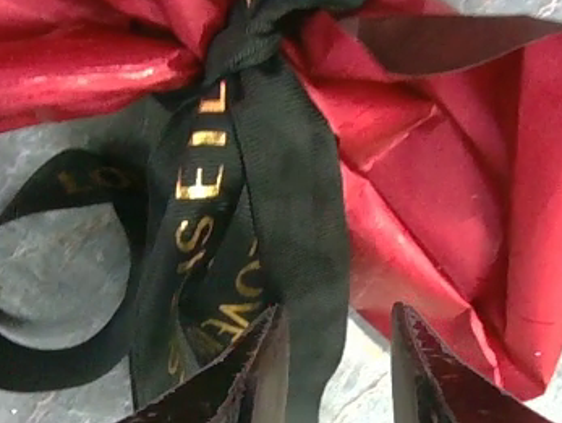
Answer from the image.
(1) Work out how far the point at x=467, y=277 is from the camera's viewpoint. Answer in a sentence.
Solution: It's 166 millimeters away.
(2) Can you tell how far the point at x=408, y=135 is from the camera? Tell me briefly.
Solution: About 165 millimeters from the camera.
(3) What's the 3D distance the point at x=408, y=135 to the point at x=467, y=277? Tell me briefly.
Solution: About 41 millimeters, straight-line.
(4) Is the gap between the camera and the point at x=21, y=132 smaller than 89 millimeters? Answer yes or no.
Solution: no
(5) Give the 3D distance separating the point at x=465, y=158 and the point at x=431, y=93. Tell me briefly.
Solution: 19 millimeters or so.
